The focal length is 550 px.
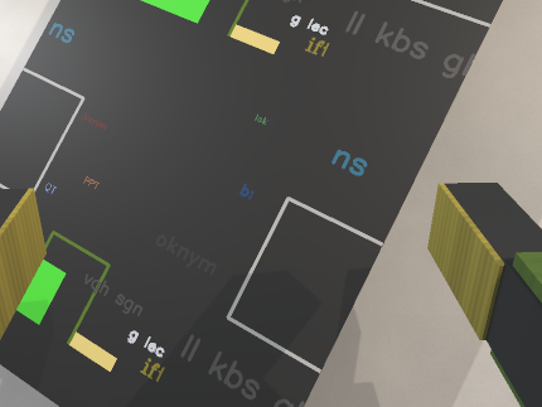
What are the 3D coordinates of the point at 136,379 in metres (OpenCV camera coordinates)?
(-0.045, 0.059, 0.185)

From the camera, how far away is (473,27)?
18.0 cm

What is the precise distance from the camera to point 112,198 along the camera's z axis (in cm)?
19.5

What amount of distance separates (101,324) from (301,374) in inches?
2.77

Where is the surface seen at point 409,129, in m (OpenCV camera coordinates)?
(0.044, -0.024, 0.180)

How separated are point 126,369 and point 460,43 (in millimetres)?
155

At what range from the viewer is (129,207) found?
193 millimetres

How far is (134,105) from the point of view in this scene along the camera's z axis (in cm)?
19.8

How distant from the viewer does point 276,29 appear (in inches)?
7.56

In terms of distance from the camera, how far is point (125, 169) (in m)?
0.20

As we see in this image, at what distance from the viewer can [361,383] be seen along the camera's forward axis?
7.98 inches

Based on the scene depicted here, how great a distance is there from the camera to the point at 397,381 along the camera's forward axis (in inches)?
7.91
